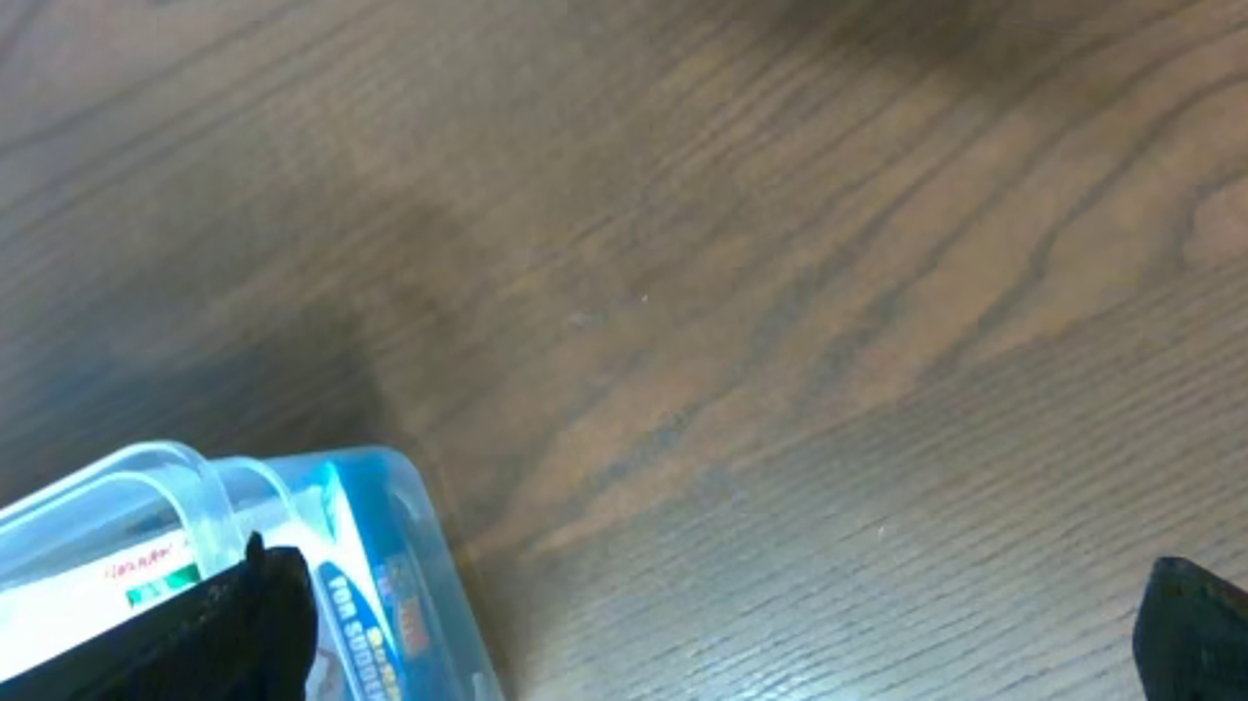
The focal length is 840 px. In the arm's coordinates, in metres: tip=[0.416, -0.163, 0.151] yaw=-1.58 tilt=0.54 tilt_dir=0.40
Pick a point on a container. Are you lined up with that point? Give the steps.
Container: pixel (39, 576)
Where the gripper would land: (851, 463)
Error right in the picture ≈ -0.208 m
Error up in the picture ≈ -0.028 m
Picture right, in the arm's axes = (cos(yaw), sin(yaw)) = (cos(-1.58), sin(-1.58)) = (-0.009, -1.000)
Picture up, in the arm's axes = (-sin(yaw), cos(yaw)) = (1.000, -0.009)
Move = error right · picture right + error up · picture up = -0.208 · (-0.009, -1.000) + (-0.028) · (1.000, -0.009) = (-0.026, 0.208) m
New position = tip + move = (0.416, -0.163) + (-0.026, 0.208) = (0.390, 0.045) m
Length of the move = √((-0.026)² + 0.208²) = 0.210 m
Lined up (within 0.02 m)? 0.210 ≥ 0.02, so no
